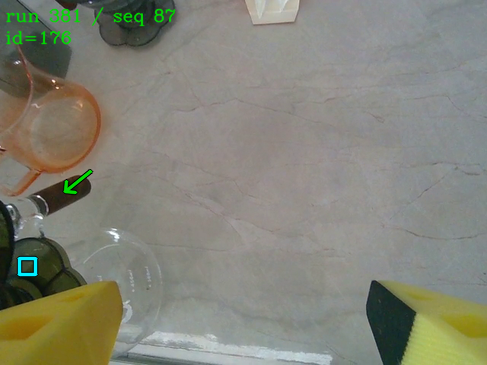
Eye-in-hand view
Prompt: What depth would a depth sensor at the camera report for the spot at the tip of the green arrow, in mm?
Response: around 252 millimeters

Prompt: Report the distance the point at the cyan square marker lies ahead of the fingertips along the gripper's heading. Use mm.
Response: around 73 millimeters

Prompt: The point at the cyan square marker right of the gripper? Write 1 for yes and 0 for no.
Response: 0

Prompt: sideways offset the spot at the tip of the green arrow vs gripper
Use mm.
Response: 151 millimeters to the left

